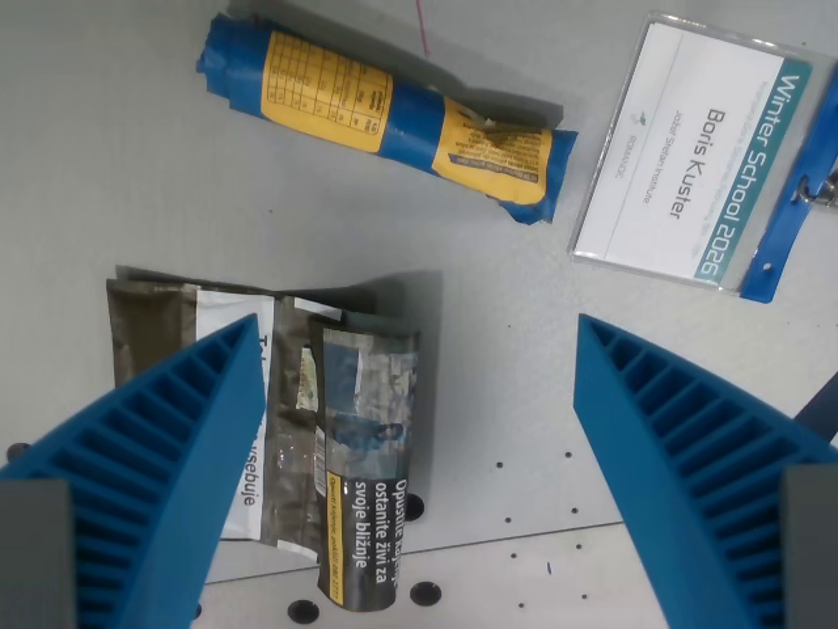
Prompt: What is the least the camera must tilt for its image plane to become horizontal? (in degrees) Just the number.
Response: 24

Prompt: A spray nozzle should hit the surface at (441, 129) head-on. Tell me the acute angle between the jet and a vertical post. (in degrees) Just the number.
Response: 19

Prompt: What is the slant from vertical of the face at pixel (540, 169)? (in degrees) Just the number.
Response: 56

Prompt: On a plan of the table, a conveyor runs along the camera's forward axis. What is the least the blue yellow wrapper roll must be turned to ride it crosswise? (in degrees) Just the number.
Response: 19

